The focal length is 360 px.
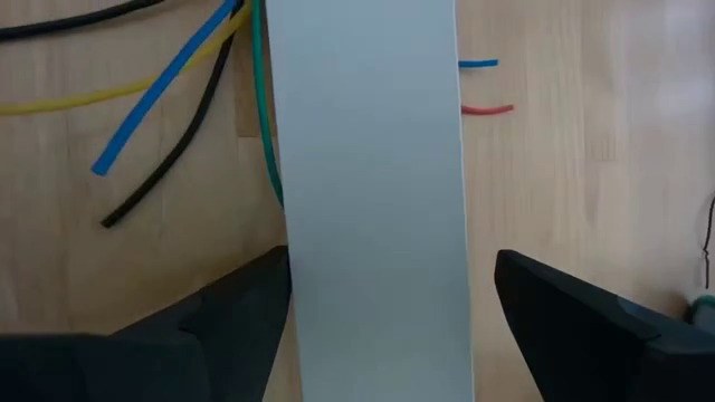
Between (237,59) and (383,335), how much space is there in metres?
0.10

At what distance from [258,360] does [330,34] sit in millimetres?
85

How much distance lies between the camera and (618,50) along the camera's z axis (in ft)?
0.76

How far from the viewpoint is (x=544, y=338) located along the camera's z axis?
0.08 meters

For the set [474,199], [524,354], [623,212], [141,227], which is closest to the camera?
[524,354]

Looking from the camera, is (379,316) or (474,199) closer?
(379,316)

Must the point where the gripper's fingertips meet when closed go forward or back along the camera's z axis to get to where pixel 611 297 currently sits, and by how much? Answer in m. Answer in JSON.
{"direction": "back", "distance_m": 0.034}

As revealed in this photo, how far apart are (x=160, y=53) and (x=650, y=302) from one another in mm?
304

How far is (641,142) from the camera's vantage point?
0.786 feet

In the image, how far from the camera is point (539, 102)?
7.72 inches

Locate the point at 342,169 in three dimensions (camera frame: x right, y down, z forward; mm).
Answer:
(-5, -9, 102)

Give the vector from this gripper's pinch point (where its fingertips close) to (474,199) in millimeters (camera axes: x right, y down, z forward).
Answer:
(44, -20, 63)

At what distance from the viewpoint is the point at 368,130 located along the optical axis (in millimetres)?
102

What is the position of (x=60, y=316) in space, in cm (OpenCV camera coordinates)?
(-8.4, 3.2, 10.1)

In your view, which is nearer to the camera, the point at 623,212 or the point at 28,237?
the point at 28,237

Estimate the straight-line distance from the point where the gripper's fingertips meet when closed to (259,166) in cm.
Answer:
5.9

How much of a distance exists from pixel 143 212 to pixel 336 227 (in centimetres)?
6.2

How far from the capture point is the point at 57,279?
0.335 feet

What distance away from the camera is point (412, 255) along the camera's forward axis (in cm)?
10.5

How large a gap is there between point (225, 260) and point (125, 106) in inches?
2.26

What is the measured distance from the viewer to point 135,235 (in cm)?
11.1

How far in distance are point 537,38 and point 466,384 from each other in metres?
0.18

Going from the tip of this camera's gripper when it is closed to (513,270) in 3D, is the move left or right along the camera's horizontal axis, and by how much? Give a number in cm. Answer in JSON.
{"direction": "right", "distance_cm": 3.0}

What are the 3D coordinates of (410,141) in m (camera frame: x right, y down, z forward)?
(0.014, -0.017, 0.103)

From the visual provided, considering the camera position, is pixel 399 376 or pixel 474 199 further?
pixel 474 199

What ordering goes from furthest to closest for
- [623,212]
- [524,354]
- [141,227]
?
[623,212] → [141,227] → [524,354]

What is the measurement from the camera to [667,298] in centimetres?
24.5
